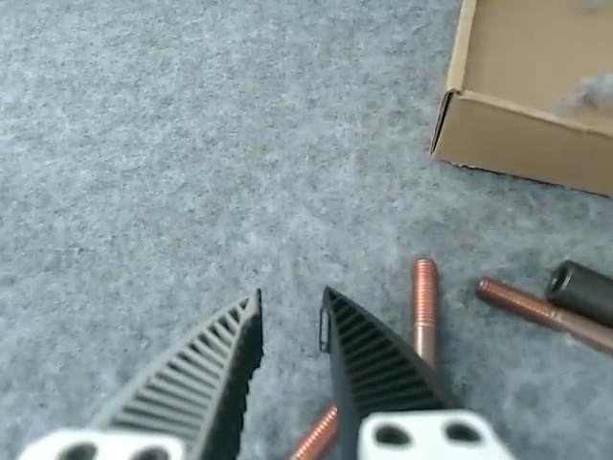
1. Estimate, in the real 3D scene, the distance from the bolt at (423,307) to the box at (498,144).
approx. 7.8 cm
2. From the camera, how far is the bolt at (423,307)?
approx. 16.2 cm
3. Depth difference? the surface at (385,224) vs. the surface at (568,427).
approx. 3.6 cm
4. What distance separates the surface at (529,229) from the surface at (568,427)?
approx. 7.6 cm
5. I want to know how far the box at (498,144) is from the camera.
approx. 18.3 cm
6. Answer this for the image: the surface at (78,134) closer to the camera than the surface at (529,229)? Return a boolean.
false
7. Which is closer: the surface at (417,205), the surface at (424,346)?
the surface at (424,346)
